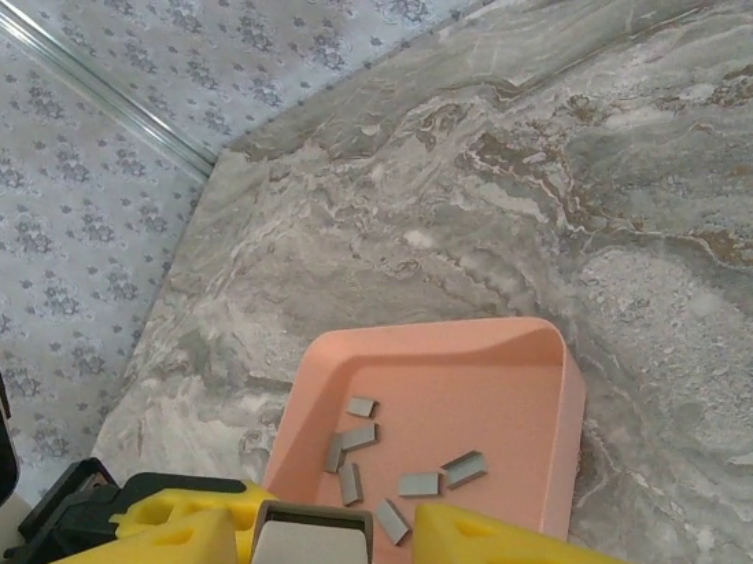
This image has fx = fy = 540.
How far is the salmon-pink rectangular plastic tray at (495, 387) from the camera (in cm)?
31.2
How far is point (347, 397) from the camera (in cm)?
37.5
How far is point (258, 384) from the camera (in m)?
0.472
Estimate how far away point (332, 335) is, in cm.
36.3
